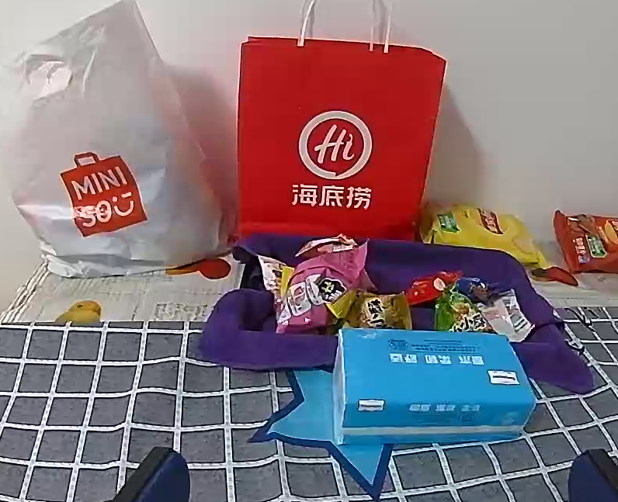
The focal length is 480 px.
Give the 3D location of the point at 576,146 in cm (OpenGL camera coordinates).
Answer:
(41.3, 18.0, -66.1)

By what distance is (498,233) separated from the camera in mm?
635

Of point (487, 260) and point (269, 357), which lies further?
point (487, 260)

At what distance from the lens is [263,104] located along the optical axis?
519 mm

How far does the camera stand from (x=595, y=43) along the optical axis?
1.881 ft

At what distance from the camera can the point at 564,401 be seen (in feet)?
1.306

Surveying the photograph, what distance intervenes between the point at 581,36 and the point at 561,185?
250 mm

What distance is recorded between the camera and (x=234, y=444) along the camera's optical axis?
0.352 meters

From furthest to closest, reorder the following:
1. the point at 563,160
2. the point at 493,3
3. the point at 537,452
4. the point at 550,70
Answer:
the point at 563,160
the point at 550,70
the point at 493,3
the point at 537,452

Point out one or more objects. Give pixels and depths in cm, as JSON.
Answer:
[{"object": "white plastic bag", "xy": [101, 153], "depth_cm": 48.0}, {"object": "blue tissue pack", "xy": [431, 386], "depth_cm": 34.0}, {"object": "red paper bag", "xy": [341, 137], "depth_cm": 54.2}, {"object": "orange chip bag", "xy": [605, 246], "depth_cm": 64.4}, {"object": "purple cloth", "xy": [248, 335], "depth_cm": 41.6}, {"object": "yellow chip bag", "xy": [481, 230], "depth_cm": 63.0}]

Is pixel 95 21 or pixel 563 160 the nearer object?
pixel 95 21

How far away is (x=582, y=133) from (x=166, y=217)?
61.7cm

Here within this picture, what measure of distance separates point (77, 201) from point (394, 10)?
1.482 ft

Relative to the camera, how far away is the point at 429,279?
51.6cm

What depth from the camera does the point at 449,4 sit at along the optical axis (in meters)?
0.554

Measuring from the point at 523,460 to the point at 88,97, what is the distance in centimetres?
52.7

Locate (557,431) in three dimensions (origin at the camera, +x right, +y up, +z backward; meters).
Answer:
(0.222, -0.159, -0.365)

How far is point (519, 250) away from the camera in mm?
620
